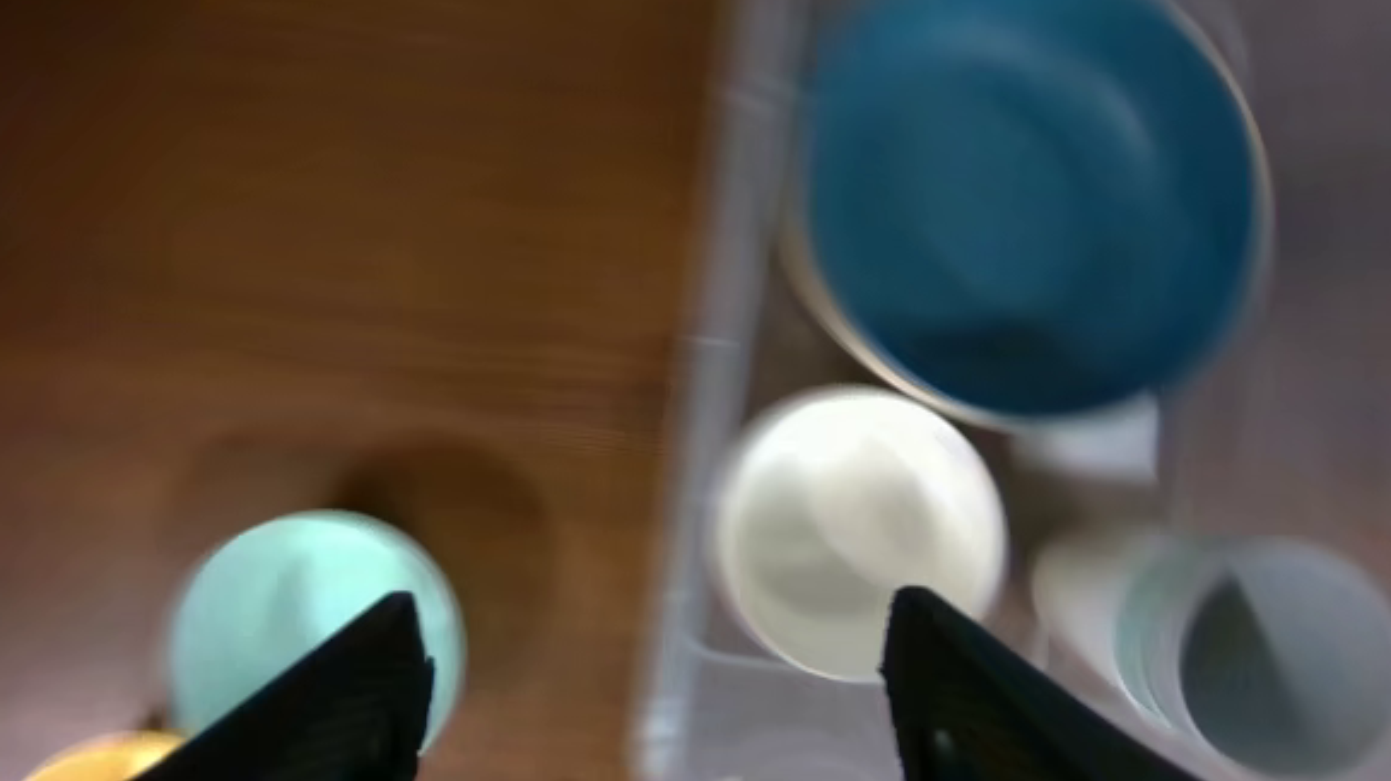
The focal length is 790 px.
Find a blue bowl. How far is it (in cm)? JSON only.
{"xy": [1035, 227], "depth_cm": 36.7}
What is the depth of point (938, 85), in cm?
36.6
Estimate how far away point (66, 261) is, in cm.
38.2
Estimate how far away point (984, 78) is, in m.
0.365
